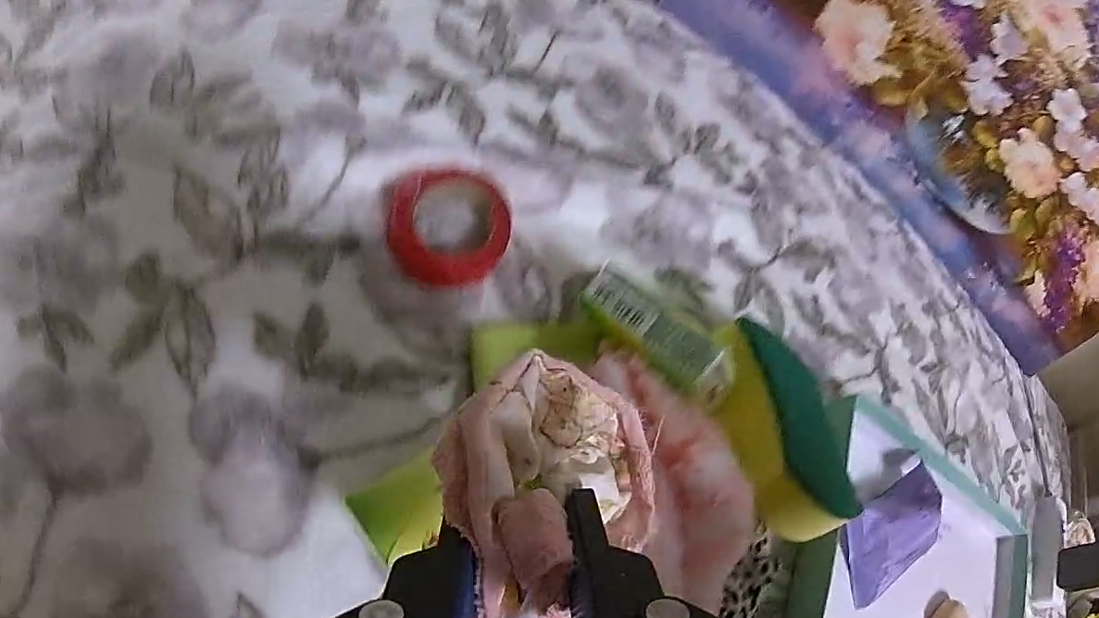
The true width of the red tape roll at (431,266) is 5.6 cm.
